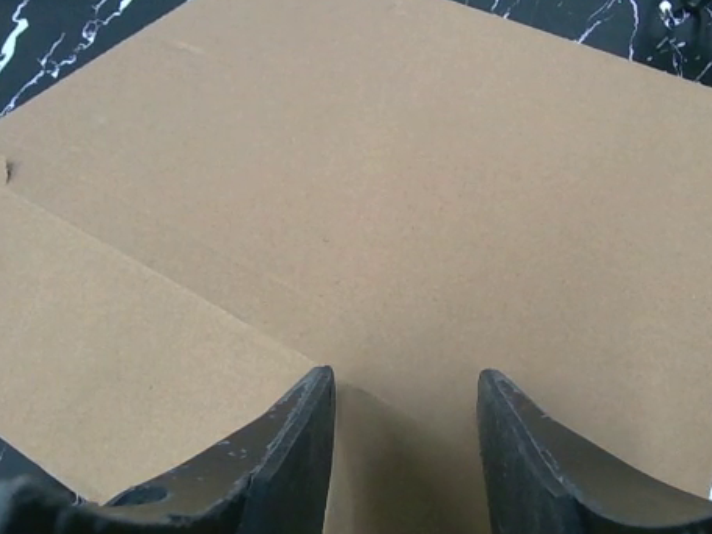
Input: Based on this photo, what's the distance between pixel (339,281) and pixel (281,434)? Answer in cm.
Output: I'd say 8.5 cm.
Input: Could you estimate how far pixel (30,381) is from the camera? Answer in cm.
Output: I'd say 17.6 cm.
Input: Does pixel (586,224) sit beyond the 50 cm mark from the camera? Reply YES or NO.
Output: NO
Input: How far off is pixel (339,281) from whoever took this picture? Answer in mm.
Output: Roughly 181 mm from the viewpoint.
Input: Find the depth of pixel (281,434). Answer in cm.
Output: The camera is 10.0 cm from pixel (281,434).
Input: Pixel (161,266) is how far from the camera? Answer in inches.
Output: Depth: 7.5 in.
